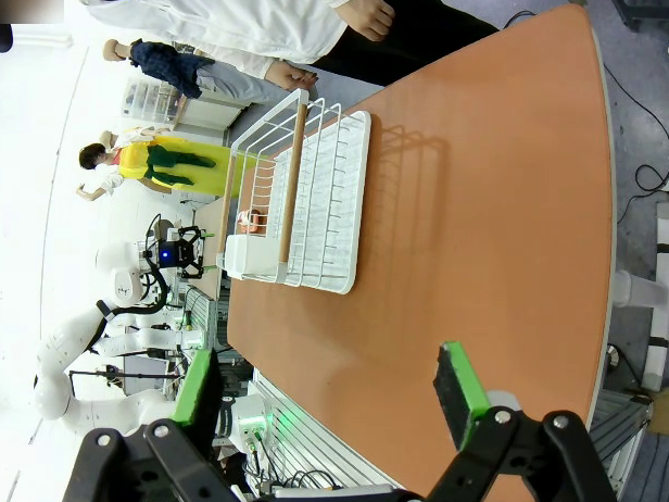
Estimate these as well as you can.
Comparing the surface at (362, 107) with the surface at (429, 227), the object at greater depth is the surface at (362, 107).
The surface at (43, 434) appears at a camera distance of 2.94 meters.
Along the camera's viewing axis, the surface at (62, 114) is 3.32 meters out.
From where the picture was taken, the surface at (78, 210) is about 3.46 meters away.
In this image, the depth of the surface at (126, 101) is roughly 3.65 meters.
